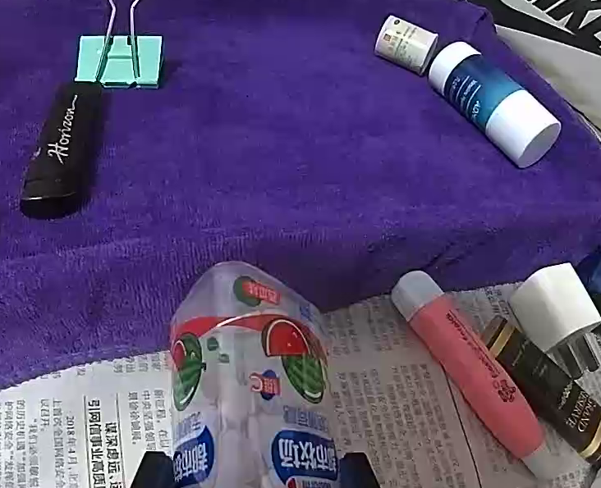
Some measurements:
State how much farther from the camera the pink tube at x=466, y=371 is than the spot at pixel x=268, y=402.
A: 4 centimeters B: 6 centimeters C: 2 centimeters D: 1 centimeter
B
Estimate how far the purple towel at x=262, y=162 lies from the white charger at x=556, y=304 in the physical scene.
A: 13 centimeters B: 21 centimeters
A
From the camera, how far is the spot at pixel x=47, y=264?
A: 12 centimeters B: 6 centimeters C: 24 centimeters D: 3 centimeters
A
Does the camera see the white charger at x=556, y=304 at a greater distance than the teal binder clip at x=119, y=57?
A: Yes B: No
B
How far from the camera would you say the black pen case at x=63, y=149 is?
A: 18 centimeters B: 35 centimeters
A
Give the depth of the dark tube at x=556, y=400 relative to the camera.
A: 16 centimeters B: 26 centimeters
A
